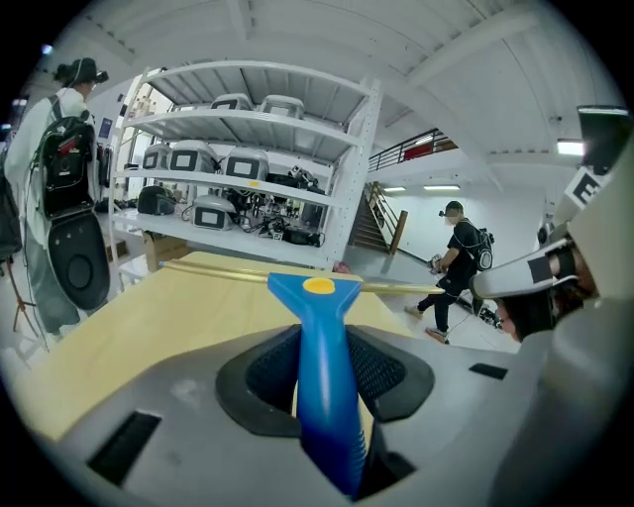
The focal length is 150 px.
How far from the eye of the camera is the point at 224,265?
0.403m

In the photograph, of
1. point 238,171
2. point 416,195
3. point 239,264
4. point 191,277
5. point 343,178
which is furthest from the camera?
point 416,195

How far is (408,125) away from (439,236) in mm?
3541

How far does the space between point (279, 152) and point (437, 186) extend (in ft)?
14.683

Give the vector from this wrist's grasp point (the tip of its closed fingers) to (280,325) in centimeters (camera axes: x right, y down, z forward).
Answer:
(-7.5, 7.1, 13.4)

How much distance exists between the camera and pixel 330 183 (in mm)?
1431

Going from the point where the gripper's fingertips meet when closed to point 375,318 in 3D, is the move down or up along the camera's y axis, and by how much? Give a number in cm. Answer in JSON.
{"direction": "down", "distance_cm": 9.6}

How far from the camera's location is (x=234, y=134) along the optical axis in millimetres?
960

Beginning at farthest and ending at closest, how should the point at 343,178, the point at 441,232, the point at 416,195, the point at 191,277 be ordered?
the point at 416,195 → the point at 441,232 → the point at 343,178 → the point at 191,277

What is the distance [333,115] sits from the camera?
1.119m

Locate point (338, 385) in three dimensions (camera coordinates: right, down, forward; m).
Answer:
(0.010, 0.073, 0.067)

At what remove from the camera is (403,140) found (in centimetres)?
419.0

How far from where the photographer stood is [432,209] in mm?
3849

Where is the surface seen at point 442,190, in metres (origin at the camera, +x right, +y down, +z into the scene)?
(3.663, -1.897, 3.536)

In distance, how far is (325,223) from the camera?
1.532 m

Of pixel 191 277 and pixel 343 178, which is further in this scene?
pixel 343 178

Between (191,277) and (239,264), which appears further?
(239,264)

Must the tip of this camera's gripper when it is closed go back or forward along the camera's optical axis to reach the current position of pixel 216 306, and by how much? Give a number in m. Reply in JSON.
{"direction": "forward", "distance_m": 0.131}

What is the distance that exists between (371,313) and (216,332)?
32.4 cm

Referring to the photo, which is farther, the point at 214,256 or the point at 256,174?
the point at 256,174

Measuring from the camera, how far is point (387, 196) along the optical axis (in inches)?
225.69

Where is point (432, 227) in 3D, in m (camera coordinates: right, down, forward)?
(3.352, -0.798, 3.803)

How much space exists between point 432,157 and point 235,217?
4.413 m

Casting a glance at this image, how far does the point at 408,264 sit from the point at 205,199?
4.379 meters

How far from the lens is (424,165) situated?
122.26 inches

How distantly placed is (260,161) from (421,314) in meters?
2.546

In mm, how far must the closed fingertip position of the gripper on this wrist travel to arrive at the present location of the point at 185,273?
391
